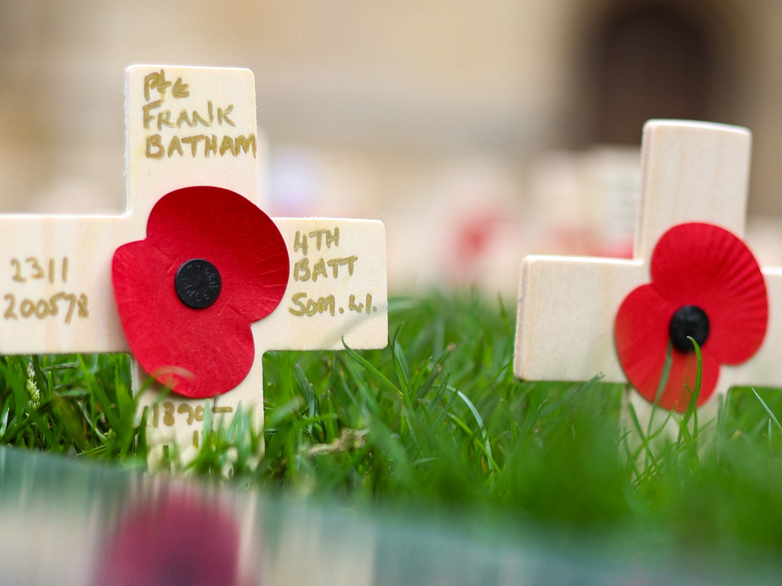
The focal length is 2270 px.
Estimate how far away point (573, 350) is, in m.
0.475
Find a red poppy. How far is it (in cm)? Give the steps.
Location: (200, 288)
Edges: (175, 390), (224, 189)
Span in the image = sqrt((224 - 175)**2 + (390 - 189)**2) = 207 px
Actual span ~ 4.2 cm
Distance from the camera = focal length * actual span / span in the image = 2270 * 4.2 / 207 = 46.1 cm
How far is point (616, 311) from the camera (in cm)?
47.9
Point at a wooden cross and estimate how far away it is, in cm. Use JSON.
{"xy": [159, 166], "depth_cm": 46.6}
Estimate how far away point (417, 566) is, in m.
0.321
